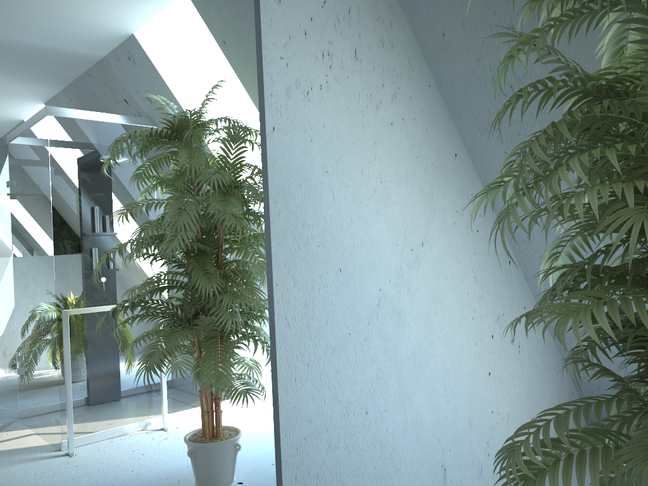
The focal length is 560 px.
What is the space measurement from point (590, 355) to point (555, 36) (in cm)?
201

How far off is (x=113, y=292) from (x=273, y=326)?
51cm

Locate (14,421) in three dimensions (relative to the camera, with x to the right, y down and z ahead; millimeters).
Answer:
(-701, 404, 1273)

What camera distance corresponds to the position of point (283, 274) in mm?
1771

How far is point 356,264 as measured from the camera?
199cm

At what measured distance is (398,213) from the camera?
2.15 meters

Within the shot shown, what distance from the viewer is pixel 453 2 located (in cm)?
207

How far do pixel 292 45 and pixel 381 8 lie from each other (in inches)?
19.7

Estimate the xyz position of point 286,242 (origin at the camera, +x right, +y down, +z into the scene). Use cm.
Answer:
(-12, 0, 179)

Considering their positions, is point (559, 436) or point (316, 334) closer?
point (559, 436)

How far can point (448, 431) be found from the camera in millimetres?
2299

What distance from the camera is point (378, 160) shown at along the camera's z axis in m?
2.08

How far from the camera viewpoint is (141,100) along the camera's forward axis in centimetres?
150

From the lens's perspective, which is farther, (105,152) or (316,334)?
(316,334)

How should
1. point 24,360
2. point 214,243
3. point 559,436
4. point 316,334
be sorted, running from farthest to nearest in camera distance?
point 316,334 > point 214,243 > point 24,360 > point 559,436

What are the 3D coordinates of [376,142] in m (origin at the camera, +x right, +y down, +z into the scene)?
(0.20, -0.37, 2.08)

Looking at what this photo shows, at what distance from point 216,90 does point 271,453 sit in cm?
111

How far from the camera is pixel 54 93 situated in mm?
1356

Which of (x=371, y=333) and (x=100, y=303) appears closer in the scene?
(x=100, y=303)

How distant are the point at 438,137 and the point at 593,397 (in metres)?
1.38

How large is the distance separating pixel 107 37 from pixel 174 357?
2.82 ft

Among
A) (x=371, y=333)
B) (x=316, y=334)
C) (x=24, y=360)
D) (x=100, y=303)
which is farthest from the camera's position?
(x=371, y=333)

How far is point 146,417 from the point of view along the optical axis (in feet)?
4.84
